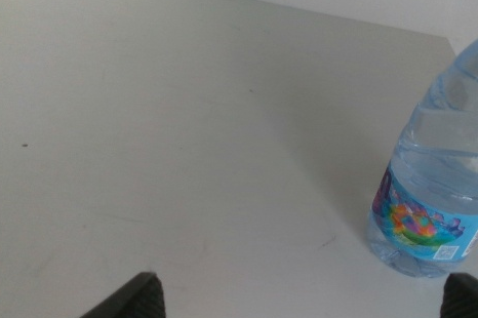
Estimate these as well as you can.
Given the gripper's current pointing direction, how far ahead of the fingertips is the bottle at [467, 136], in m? 0.119 metres
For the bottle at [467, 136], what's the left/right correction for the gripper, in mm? 83 millimetres right
